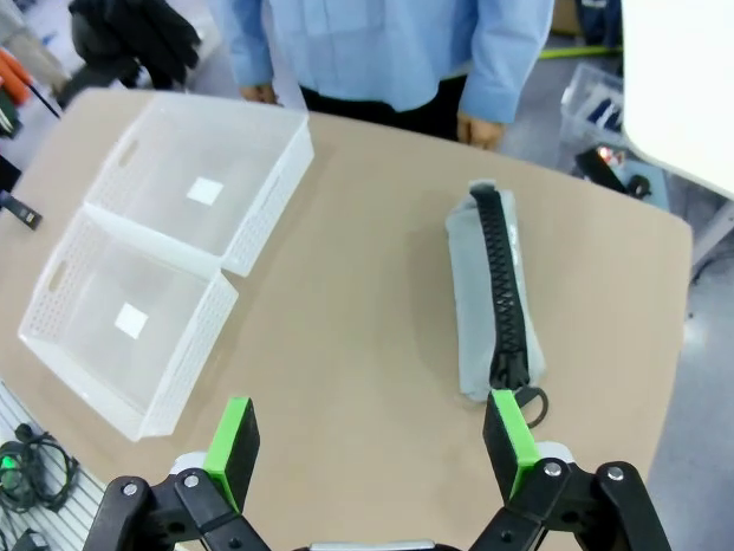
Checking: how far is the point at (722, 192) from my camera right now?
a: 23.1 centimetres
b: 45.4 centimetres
b: 45.4 centimetres

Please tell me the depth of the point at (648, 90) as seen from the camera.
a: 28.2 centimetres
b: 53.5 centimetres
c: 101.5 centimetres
b: 53.5 centimetres

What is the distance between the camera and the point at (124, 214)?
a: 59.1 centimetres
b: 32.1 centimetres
a: 59.1 centimetres

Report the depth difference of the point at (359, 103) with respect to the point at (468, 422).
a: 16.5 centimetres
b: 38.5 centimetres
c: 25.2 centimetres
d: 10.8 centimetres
c: 25.2 centimetres

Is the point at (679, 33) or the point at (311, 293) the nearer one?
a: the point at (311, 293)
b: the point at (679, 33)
a: the point at (311, 293)

